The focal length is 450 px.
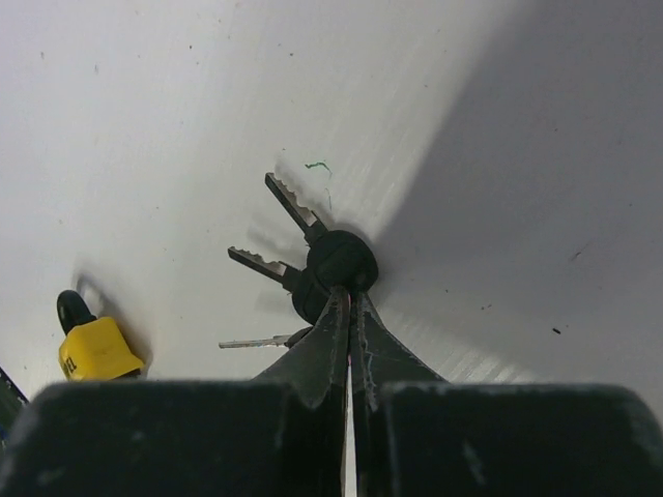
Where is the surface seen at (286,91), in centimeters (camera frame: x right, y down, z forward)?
(-1.5, -5.4, 15.5)

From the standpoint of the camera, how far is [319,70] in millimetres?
146

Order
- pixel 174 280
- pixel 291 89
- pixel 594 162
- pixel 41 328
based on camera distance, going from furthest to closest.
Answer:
pixel 41 328
pixel 174 280
pixel 291 89
pixel 594 162

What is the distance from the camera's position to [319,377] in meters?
0.079

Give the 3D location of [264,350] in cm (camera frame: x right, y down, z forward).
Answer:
(-2.9, 4.4, 19.6)

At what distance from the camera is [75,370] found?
234mm

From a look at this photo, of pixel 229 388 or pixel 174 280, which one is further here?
pixel 174 280

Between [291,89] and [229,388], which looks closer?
[229,388]

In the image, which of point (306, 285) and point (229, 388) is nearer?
point (229, 388)

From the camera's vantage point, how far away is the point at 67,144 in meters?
0.235

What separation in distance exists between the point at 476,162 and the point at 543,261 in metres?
0.034

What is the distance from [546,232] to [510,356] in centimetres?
4.1

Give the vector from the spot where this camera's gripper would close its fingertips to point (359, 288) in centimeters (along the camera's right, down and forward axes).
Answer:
(0.3, -0.4, 0.4)

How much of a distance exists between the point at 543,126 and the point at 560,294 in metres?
0.047

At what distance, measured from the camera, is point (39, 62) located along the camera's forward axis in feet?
0.752

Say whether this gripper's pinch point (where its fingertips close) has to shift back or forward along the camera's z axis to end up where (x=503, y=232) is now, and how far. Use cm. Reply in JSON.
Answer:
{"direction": "back", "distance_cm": 2.2}

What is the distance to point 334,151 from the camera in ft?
0.497

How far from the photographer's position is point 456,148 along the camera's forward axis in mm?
129

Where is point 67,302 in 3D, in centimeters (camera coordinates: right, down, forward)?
(-14.2, 3.0, 24.9)

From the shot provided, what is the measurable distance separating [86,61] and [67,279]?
129 millimetres

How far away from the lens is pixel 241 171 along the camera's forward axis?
17.6 centimetres

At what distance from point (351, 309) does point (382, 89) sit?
67 mm

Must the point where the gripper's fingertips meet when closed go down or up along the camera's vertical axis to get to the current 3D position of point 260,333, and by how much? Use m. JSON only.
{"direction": "down", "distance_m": 0.019}

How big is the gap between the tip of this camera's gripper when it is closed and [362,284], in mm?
7

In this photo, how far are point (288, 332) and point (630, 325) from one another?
0.121 m

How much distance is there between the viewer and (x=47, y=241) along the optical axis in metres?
0.273

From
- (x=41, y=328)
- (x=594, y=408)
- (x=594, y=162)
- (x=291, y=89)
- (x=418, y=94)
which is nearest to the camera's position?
(x=594, y=408)
